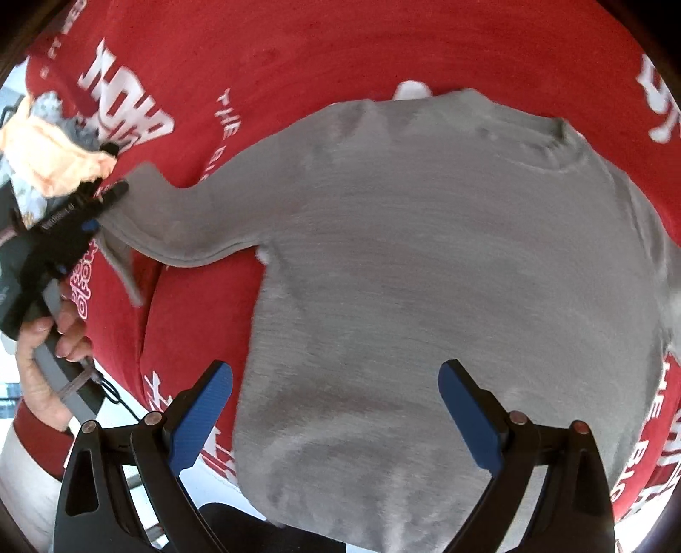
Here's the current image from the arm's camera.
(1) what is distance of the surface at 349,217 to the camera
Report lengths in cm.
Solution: I'd estimate 18.9 cm.
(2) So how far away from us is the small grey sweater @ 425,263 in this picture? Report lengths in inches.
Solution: Somewhere near 6.7 in.
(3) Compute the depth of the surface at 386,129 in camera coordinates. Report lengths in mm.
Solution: The depth is 200 mm.
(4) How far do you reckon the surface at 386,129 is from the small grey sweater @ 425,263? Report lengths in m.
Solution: It comes to 0.131 m.
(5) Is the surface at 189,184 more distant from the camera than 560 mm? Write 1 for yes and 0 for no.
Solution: 0
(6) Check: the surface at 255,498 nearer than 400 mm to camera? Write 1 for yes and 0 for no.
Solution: 1
